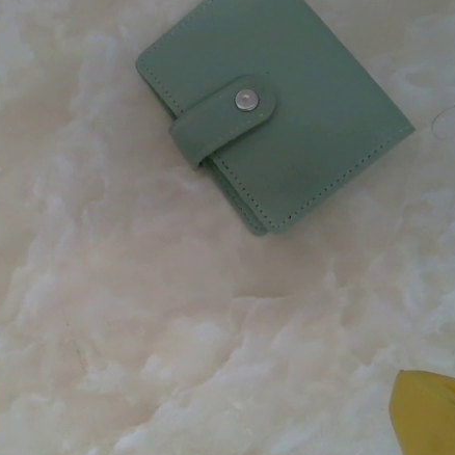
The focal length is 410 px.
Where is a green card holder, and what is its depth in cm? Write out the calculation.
Pixel: (276, 110)
Edge pixels: (190, 13), (338, 188)
Size in pixels = √((338 - 190)² + (188 - 13)²) = 229 px
Real size ≈ 10.4 cm
Depth = focal length · real size / size in pixels = 410 · 10.4 / 229 = 18.6 cm
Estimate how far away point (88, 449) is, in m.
0.184
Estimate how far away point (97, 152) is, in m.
0.198
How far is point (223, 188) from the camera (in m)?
0.184
